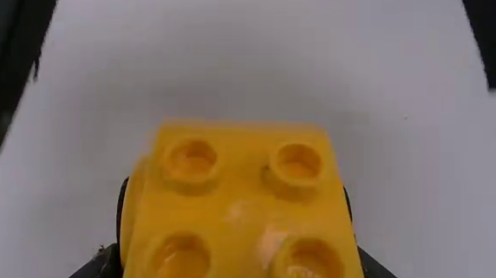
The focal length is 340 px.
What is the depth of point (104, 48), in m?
0.178
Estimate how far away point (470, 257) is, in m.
0.108
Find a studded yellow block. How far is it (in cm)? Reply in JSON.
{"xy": [238, 242], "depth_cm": 6.8}
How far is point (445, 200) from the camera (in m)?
0.122
